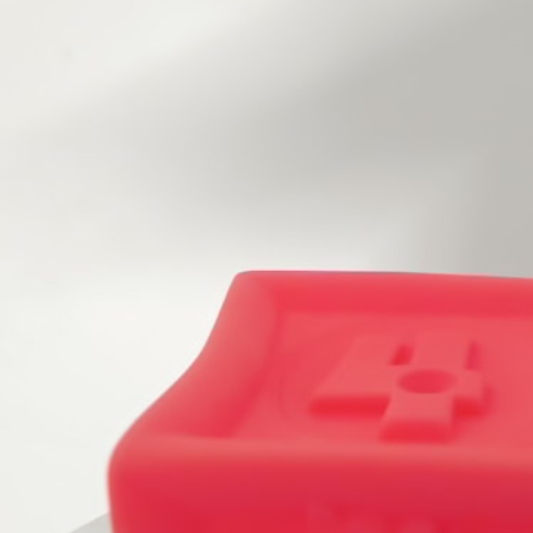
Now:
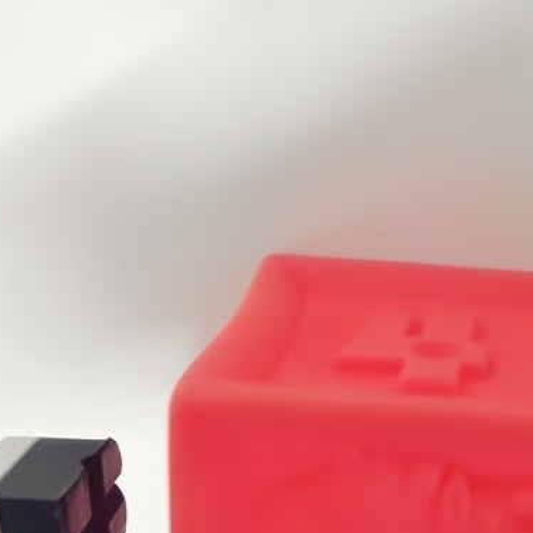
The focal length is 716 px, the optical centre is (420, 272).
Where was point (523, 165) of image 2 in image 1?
[532, 131]
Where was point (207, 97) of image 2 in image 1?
[320, 82]
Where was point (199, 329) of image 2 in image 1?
[305, 243]
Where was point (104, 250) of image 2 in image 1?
[244, 186]
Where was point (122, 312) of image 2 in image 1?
[253, 230]
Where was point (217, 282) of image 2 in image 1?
[320, 210]
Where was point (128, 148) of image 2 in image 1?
[265, 116]
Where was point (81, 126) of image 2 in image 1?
[235, 101]
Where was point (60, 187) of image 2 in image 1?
[217, 142]
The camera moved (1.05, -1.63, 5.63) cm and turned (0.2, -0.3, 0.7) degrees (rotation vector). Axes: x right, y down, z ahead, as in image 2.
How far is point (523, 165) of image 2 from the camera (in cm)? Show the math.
Same point in image 1: (532, 131)
Lens distortion: small
Without the rotation = (532, 131) rotated by (-0.2, 0.3, -0.7) degrees = (534, 132)
Shift in y = 132 - 165 = -33 px
Pixels from centre = 132 - 272 = -140 px
Depth = (focal length * move down - pixels from centre * move ahead) / shift = (716 * (-1.63) - (-140) * 5.63) / (-33) = (-1167.08 - (-788.2)) / (-33) = -378.88 / (-33) = 11.5 cm
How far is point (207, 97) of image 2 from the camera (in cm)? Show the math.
Same point in image 1: (320, 82)
Lens distortion: small
Without the rotation = (320, 82) rotated by (-0.2, 0.3, -0.7) degrees = (322, 86)
Shift in x = 322 - 207 = 115 px
Pixels from centre = 322 - 420 = -98 px
Depth = (focal length * move right - pixels from centre * move ahead) / shift = (716 * 1.05 - (-98) * 5.63) / 115 = (751.8 - (-551.74)) / 115 = 1303.54 / 115 = 11.3 cm
